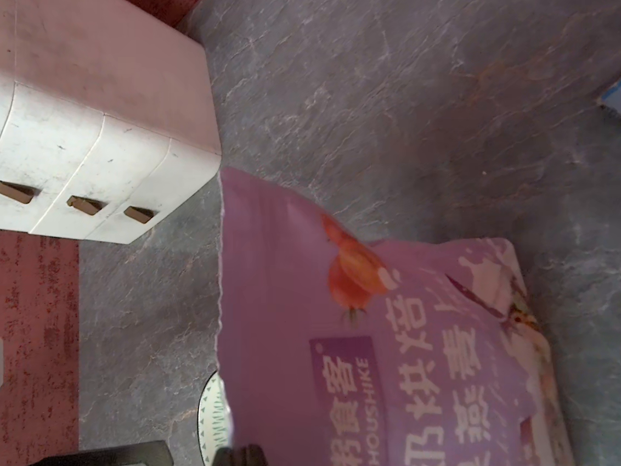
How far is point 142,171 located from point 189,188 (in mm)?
75

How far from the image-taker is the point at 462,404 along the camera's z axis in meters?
0.144

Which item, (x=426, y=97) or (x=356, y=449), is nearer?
(x=356, y=449)

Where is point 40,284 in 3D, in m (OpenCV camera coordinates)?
(-0.571, 0.101, 0.681)

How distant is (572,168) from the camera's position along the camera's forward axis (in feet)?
0.858

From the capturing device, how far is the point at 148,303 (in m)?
0.521

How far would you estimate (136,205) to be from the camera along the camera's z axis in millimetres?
465

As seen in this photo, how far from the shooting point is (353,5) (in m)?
0.370

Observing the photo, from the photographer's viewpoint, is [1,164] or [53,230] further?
[53,230]

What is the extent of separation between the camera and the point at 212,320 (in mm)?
434

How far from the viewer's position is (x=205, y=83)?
0.480 meters

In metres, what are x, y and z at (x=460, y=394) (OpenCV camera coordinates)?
(0.052, 0.055, 0.145)

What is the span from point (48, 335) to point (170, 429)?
1.381 ft

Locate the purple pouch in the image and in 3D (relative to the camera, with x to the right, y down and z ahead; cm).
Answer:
(456, 420), at (4.9, 6.2, 14.0)

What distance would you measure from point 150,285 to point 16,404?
400mm

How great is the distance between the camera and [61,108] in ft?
0.993

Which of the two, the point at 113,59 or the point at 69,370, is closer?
the point at 113,59

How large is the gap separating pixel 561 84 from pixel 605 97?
2.8cm
